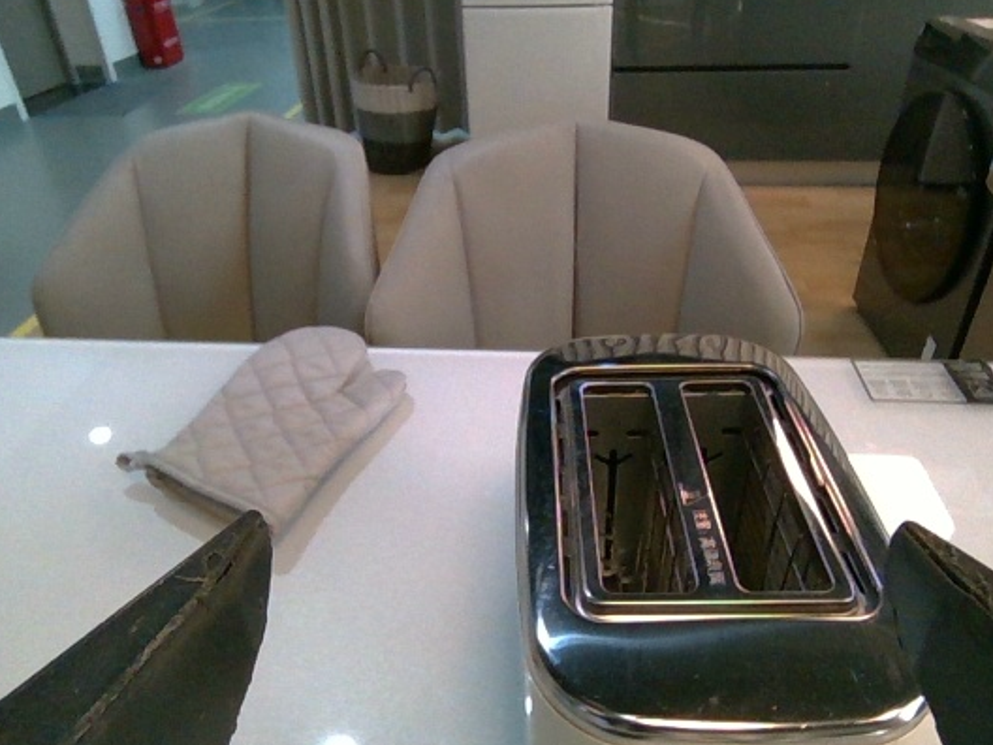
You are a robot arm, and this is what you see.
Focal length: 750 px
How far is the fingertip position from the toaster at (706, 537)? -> 0.229 metres
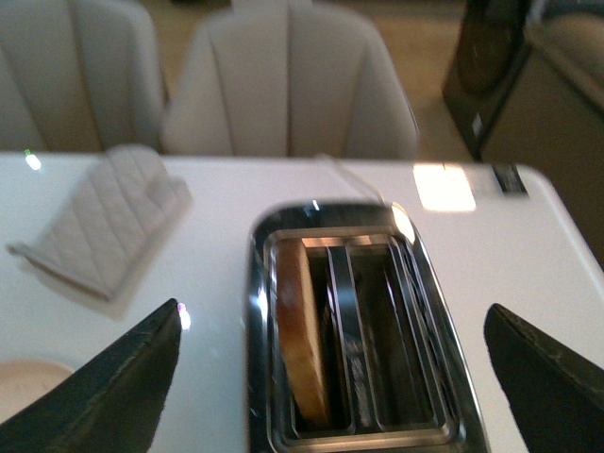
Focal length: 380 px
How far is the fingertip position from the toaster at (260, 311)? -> 0.192 metres
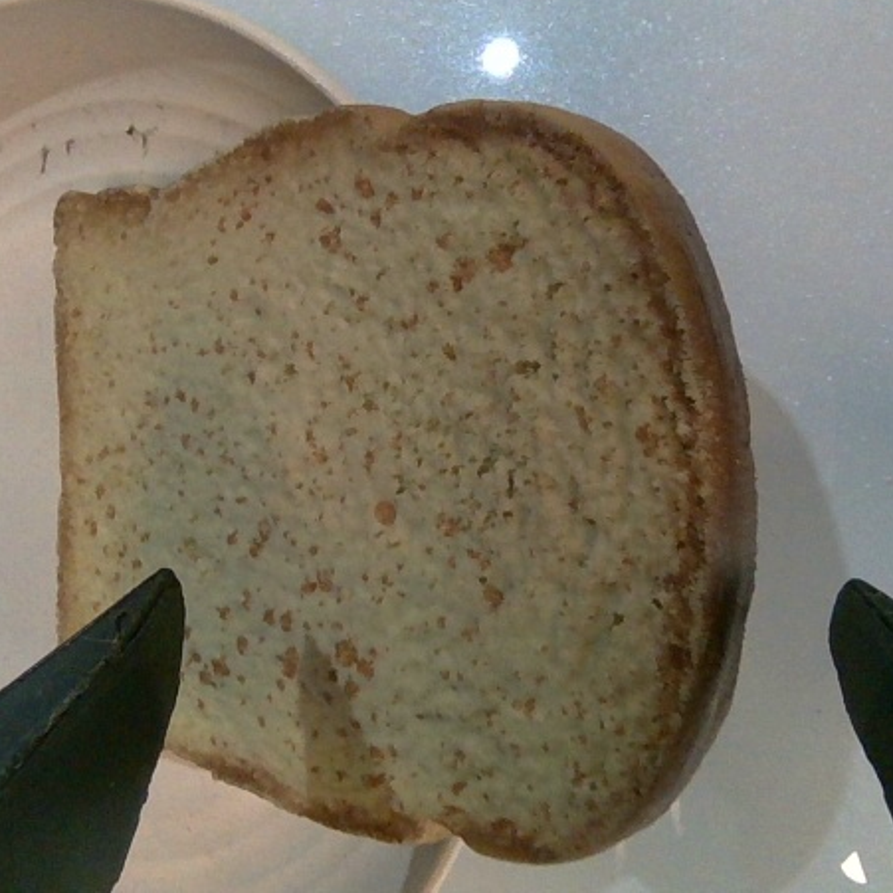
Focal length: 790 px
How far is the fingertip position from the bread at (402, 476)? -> 0.024 metres
